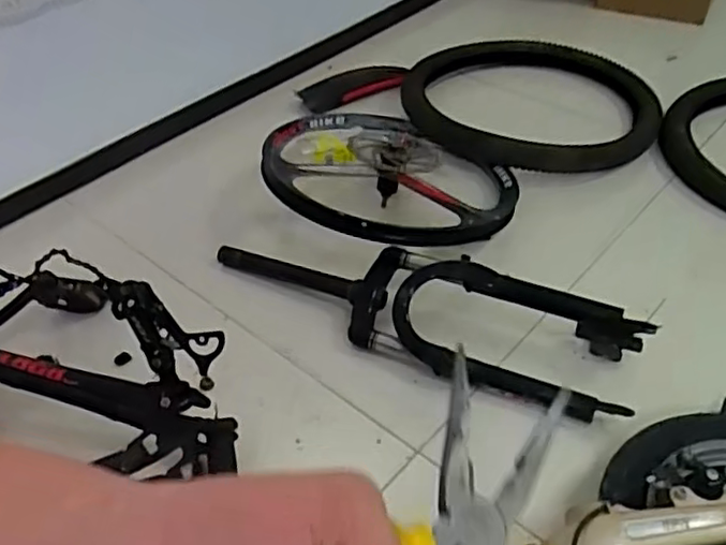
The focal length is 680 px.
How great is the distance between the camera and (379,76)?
1.387 metres

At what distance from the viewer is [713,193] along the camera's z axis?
3.746 feet

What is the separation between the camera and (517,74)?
1462mm

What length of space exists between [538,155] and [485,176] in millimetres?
104

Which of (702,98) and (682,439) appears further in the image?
(702,98)

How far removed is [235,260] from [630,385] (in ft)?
1.885

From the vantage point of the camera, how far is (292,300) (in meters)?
0.979

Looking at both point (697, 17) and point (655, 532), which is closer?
point (655, 532)

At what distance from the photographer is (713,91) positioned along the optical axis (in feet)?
4.490

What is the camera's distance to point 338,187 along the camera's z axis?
111.2cm

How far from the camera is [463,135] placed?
1.200 meters

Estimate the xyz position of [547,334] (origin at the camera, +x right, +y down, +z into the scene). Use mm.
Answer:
(249, 83, 923)

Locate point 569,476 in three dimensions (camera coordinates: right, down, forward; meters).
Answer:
(0.249, 0.246, 0.824)

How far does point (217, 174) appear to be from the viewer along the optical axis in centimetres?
115.3

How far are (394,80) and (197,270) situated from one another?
0.635m

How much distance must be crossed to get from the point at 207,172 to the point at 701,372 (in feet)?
2.657

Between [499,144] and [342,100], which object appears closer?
[499,144]

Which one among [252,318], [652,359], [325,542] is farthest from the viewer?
[252,318]

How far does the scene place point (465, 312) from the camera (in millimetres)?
902

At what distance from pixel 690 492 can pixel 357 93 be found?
3.134ft

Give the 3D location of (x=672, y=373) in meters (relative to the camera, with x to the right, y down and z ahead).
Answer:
(0.388, 0.127, 0.856)

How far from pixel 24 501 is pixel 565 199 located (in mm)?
1100

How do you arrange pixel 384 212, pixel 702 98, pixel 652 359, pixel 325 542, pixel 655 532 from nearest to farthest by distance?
pixel 325 542 < pixel 655 532 < pixel 652 359 < pixel 384 212 < pixel 702 98
